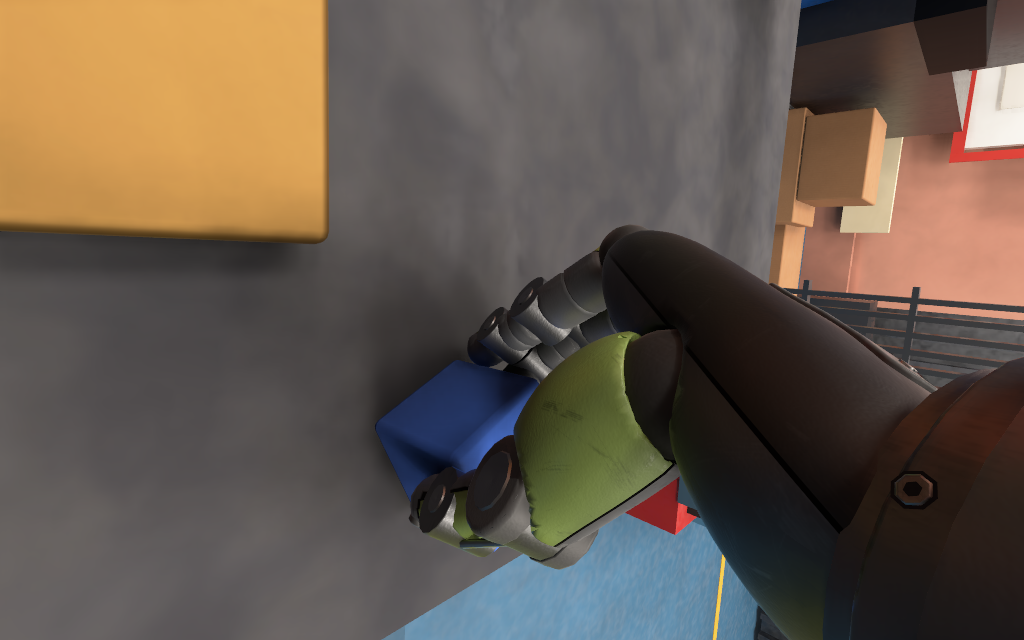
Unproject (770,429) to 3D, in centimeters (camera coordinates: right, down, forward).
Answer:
(3.3, 1.4, 6.4)

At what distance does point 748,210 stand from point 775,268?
2.597 metres

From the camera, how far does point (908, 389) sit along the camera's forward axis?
0.217ft

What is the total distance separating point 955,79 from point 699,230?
2666 mm

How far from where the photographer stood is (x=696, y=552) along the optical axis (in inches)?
118.22

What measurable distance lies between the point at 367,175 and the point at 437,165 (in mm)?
30

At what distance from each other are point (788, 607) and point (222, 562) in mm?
150

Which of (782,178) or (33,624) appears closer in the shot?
(33,624)

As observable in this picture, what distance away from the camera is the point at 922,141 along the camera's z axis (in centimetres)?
322.8

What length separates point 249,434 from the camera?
0.147 metres

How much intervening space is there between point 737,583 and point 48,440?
4.467 m

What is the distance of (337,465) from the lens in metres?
0.169

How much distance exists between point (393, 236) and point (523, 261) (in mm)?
68

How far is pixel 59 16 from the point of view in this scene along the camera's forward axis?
96 mm

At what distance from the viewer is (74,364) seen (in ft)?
0.381

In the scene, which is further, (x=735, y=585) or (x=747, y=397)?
(x=735, y=585)

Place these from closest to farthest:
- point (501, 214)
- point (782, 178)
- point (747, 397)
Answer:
point (747, 397) → point (501, 214) → point (782, 178)

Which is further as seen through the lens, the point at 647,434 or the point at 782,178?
the point at 782,178

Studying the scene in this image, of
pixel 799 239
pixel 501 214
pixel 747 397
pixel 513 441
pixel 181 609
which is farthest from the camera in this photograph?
pixel 799 239

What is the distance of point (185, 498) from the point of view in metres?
0.137

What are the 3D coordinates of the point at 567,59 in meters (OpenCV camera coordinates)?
(0.025, -0.119, 0.228)

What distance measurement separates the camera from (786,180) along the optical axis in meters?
2.490

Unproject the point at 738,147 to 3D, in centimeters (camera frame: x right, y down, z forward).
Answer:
(17.5, -13.3, 38.5)
